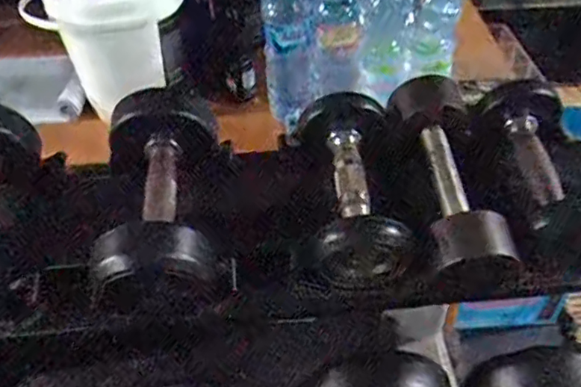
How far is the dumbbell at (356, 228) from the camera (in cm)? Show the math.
Edge pixels: (329, 94), (373, 288)
Actual size: about 21.6 cm
Apparent size = sqrt((373 - 329)^2 + (288 - 94)^2) = 199 px
Focal length: about 560 px
Distance from the camera = focal length * actual size / apparent size = 560 * 21.6 / 199 = 60.8 cm
